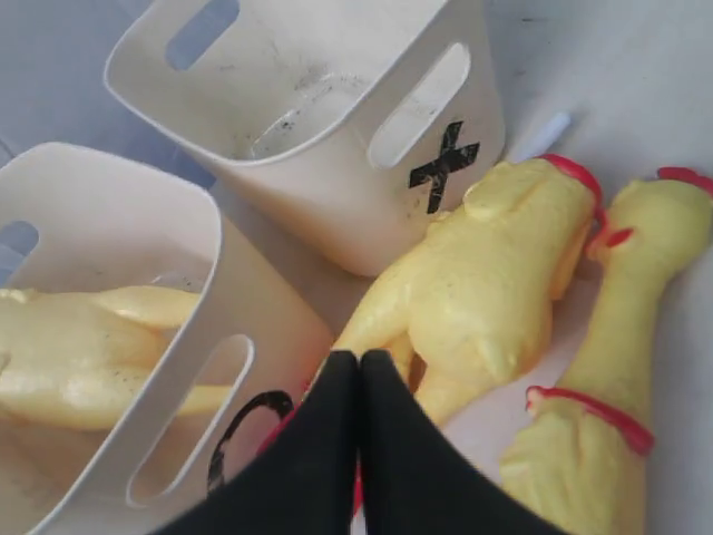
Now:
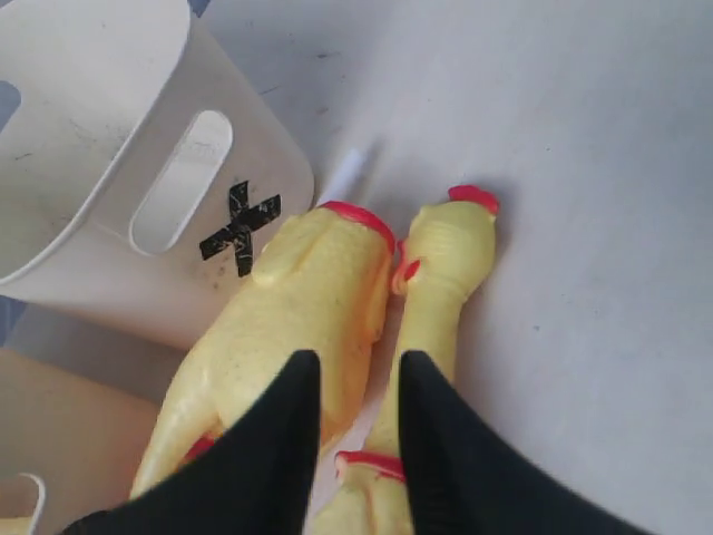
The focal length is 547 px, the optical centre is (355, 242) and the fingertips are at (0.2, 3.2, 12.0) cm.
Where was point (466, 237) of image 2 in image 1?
[687, 215]
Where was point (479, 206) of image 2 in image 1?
[698, 189]
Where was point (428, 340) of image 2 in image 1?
[635, 305]
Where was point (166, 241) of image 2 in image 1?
[391, 159]
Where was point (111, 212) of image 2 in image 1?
[364, 120]
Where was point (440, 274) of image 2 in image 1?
[654, 246]
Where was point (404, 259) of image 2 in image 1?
[607, 226]
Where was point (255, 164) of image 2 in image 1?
[473, 106]
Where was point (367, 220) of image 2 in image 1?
[584, 179]
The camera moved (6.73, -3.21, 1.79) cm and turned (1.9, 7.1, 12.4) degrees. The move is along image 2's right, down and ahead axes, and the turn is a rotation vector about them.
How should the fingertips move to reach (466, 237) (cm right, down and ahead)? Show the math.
Same point in image 1: (687, 215)
Lens distortion: small
Without the rotation = (687, 215) rotated by (-1.9, -7.1, -12.4) degrees = (590, 175)
Disparity in x = 590 − 466 = 124 px
Pixels from centre = 590 − 355 = 235 px
Depth = (focal length × move right − pixels from centre × move ahead) ÷ disparity = (547 × 6.73 − 235 × 1.79) ÷ 124 = (3681.31 − 420.65) ÷ 124 = 3260.66 ÷ 124 = 26.3 cm
Right of the camera = (x − centre x) × depth ÷ focal length = (466 − 355) × 26.3 ÷ 547 = 5.3 cm
Down from the camera = (y − centre y) × depth ÷ focal length = (237 − 242) × 26.3 ÷ 547 = -0.2 cm
Offset = (right, down, depth) − fingertips = (5.3, -0.2, 26.3) − (0.2, 3.2, 12.0) = (5.1, -3.4, 14.3) cm
If I closed now, would that point be between the fingertips? no
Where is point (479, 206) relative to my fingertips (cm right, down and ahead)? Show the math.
Same point in image 1: (698, 189)
Lens distortion: small
Without the rotation = (698, 189) rotated by (-1.9, -7.1, -12.4) degrees = (593, 149)
Disparity in x = 593 − 479 = 114 px
Pixels from centre = 593 − 355 = 238 px
Depth = (focal length × move right − pixels from centre × move ahead) ÷ disparity = (547 × 6.73 − 238 × 1.79) ÷ 114 = (3681.31 − 426.02) ÷ 114 = 3255.29 ÷ 114 = 28.6 cm
Right of the camera = (x − centre x) × depth ÷ focal length = (479 − 355) × 28.6 ÷ 547 = 6.5 cm
Down from the camera = (y − centre y) × depth ÷ focal length = (206 − 242) × 28.6 ÷ 547 = -1.9 cm
Offset = (right, down, depth) − fingertips = (6.5, -1.9, 28.6) − (0.2, 3.2, 12.0) = (6.3, -5.1, 16.6) cm
If I closed now, would that point be between the fingertips? no
